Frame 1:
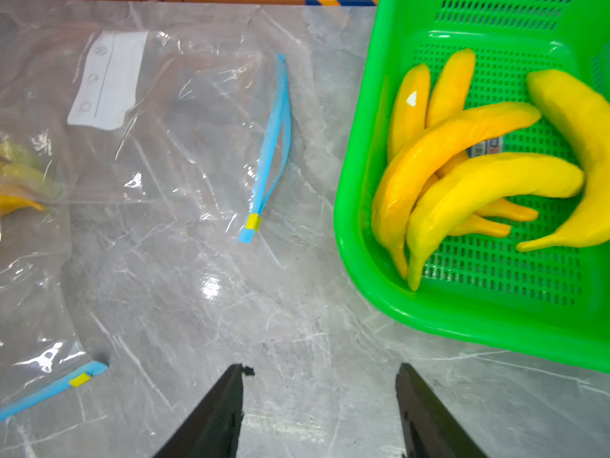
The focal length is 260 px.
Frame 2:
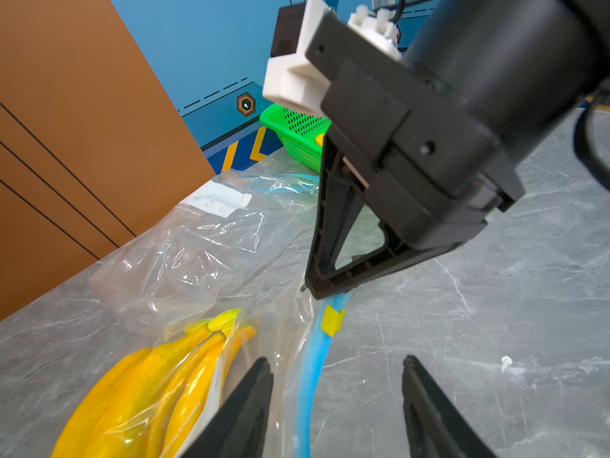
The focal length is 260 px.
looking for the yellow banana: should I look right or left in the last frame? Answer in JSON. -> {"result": "left"}
